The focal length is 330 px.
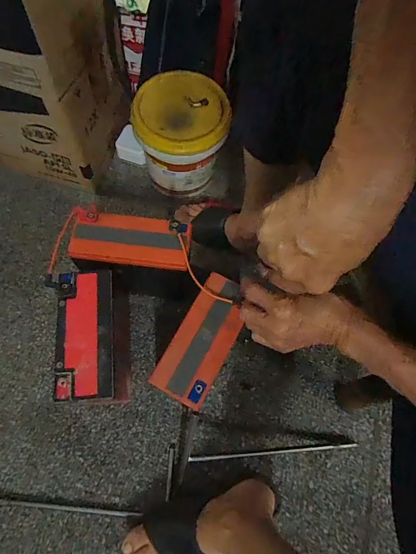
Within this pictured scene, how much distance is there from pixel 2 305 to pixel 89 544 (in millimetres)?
438

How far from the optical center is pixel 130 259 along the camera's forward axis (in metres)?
0.491

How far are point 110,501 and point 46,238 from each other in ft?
1.631

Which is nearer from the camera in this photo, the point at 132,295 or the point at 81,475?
the point at 81,475

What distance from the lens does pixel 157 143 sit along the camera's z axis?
0.567m

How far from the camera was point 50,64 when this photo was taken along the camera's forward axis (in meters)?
0.449

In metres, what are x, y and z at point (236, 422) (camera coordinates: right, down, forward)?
(0.046, 0.249, 0.573)

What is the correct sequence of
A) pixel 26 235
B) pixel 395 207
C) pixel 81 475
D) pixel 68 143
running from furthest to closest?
pixel 26 235, pixel 68 143, pixel 81 475, pixel 395 207

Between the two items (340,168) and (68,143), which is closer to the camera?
(340,168)

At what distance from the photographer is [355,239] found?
23.3 cm

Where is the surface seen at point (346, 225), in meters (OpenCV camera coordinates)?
(0.089, -0.033, 0.227)

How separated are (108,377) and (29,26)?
0.454 metres

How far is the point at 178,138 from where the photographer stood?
22.77 inches

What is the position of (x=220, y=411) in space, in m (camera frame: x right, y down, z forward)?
(0.019, 0.233, 0.578)

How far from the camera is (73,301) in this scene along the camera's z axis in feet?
1.510

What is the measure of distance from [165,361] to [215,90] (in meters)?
0.490

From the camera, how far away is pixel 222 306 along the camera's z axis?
0.466 metres

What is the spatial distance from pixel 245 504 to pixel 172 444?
0.540 feet

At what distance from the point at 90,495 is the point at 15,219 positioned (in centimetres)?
55.6

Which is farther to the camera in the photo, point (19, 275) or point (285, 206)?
point (19, 275)

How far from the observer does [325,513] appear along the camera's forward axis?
0.544m

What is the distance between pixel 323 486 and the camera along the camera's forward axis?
0.560 metres

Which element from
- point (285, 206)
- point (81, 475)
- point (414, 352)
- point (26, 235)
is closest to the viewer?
point (285, 206)
